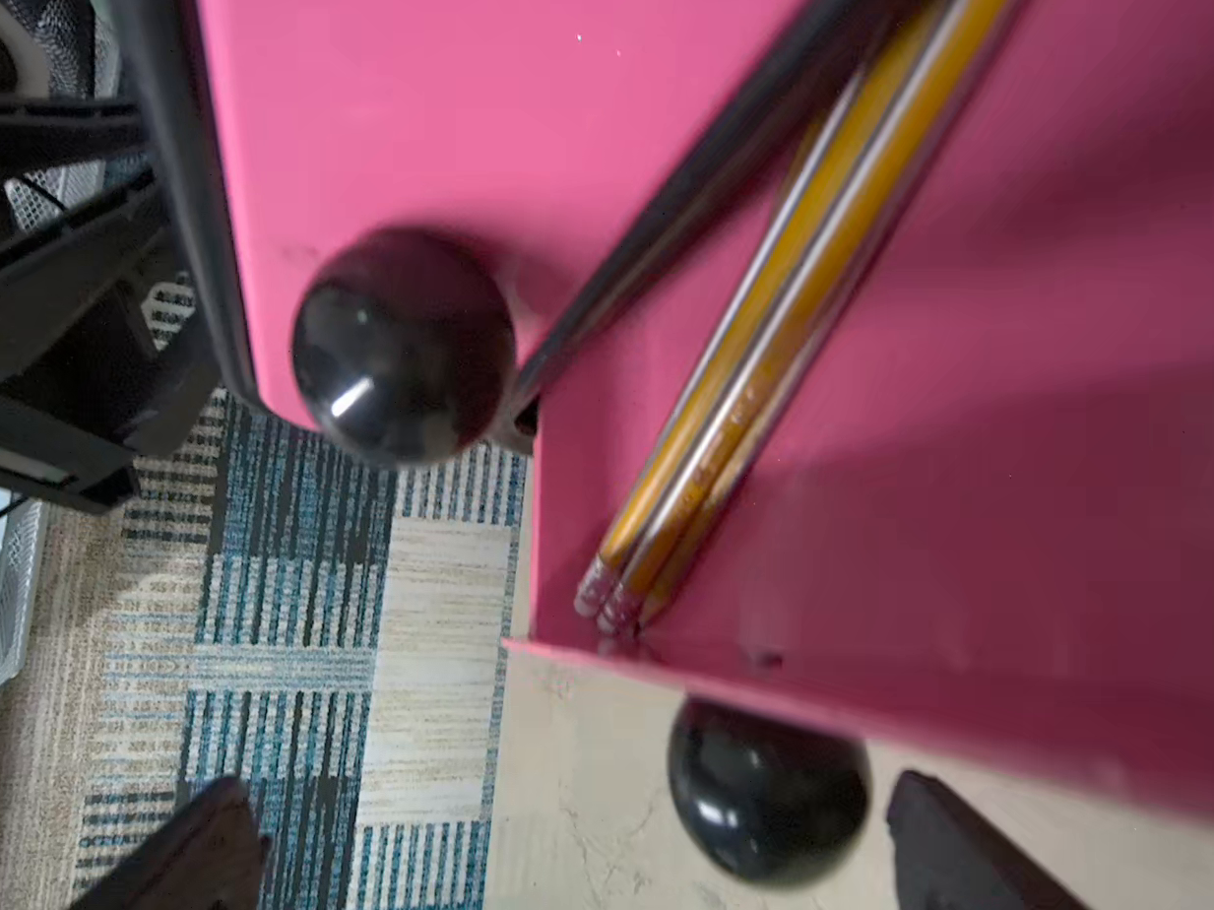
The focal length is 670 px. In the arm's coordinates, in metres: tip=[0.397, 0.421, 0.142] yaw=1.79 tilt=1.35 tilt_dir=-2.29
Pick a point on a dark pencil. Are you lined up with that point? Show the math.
Dark pencil: pixel (741, 133)
Going straight down, the gripper lands at: (692, 820)
Gap right in the picture ≈ 0.058 m
Gap up in the picture ≈ 0.065 m
Picture right, in the arm's axes = (cos(yaw), sin(yaw)) = (cos(1.79), sin(1.79)) = (-0.217, 0.976)
Picture up, in the arm's axes = (-sin(yaw), cos(yaw)) = (-0.976, -0.217)
Move = gap right · picture right + gap up · picture up = 0.058 · (-0.217, 0.976) + 0.065 · (-0.976, -0.217) = (-0.076, 0.043) m
New position = tip + move = (0.397, 0.421) + (-0.076, 0.043) = (0.321, 0.464) m
Distance to move = √((-0.076)² + 0.043²) = 0.087 m
Lined up (within 0.02 m)? 0.087 ≥ 0.02, so no
